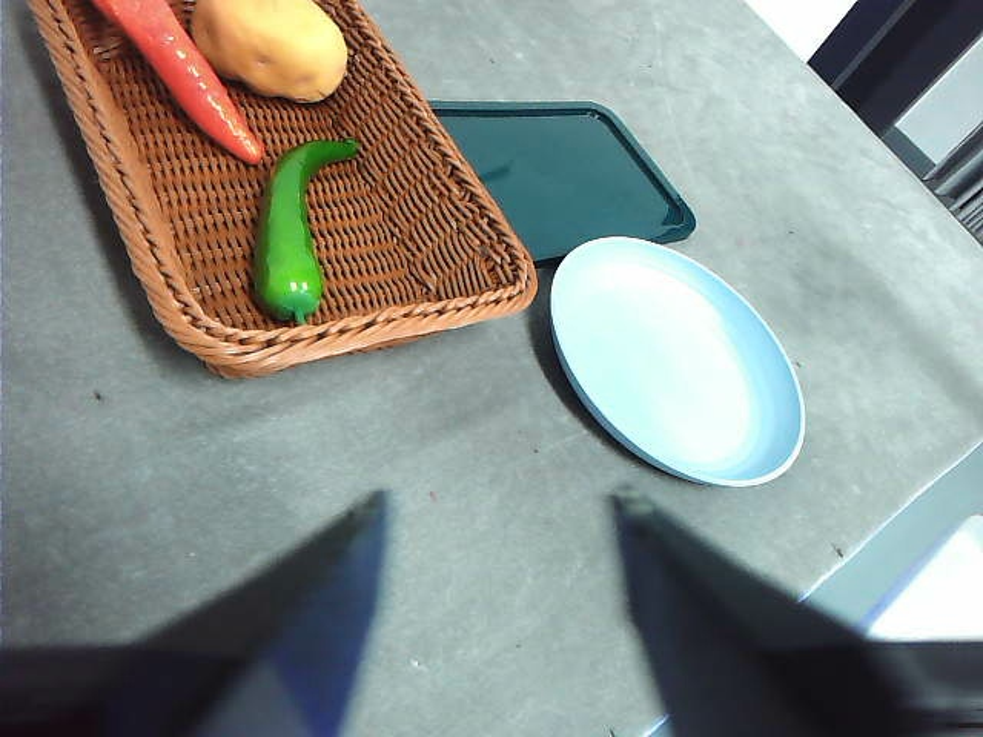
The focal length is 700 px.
Question: For a straight-on approach to the red-orange carrot, what lateral and vertical repositioning does the gripper need first (cm)?
Answer: left: 17.1, up: 9.1

Question: Gripper needs to go left or right to reach the slim glossy green pepper?
Answer: left

Question: How far is the brown wicker basket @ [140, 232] from the tool's pointing line, up or down, in the wrist camera image (cm)?
Answer: up: 2.3

Question: Along the gripper's pointing direction, how far is the fingertip plane from the slim glossy green pepper (cm)?
Answer: 23.5

Question: Need the left-right offset of the brown wicker basket wrt the fingertips. Measure in cm.
Answer: left: 15.1

Question: In gripper-forward terms, how far away is the red-orange carrot from the tips (cm)?
Answer: 29.4

